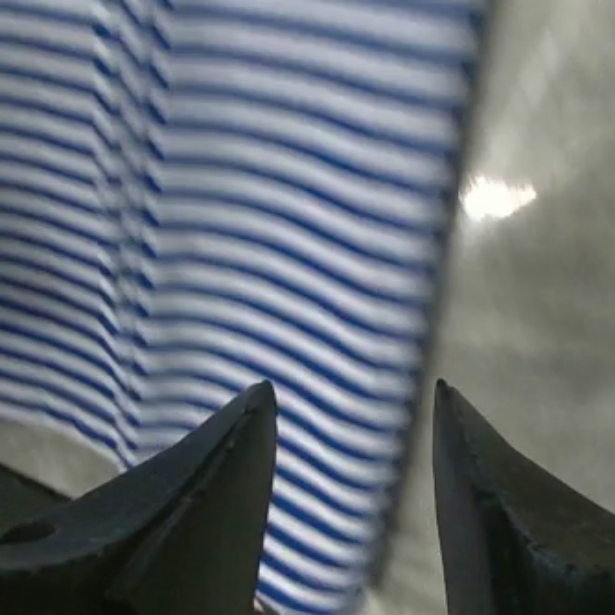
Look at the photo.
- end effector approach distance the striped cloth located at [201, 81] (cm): 9.4
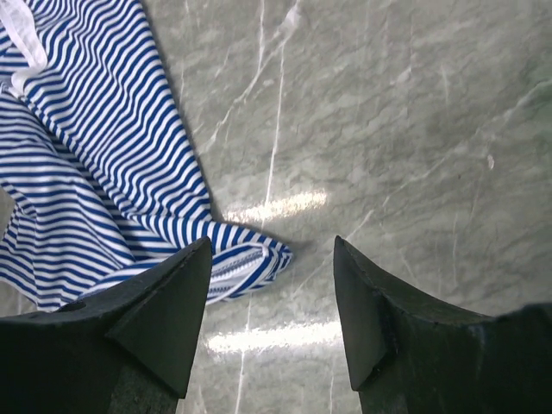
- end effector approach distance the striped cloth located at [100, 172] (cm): 15.4
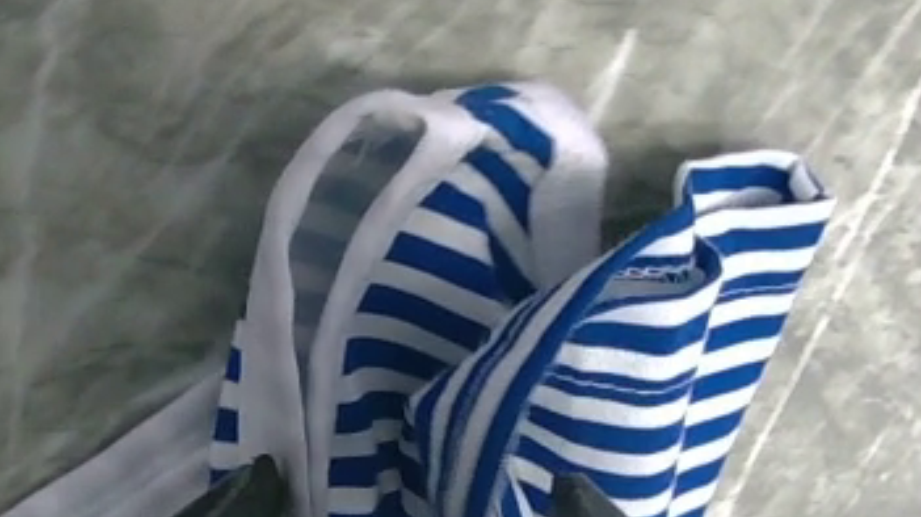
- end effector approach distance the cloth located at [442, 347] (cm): 2.9
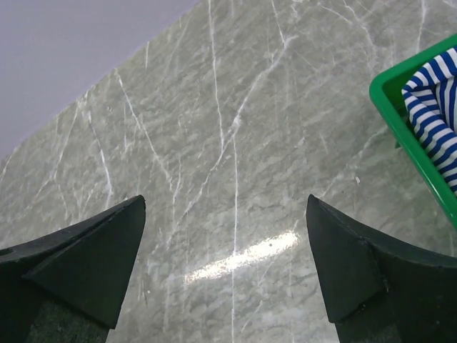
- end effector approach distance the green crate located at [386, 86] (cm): 16.2
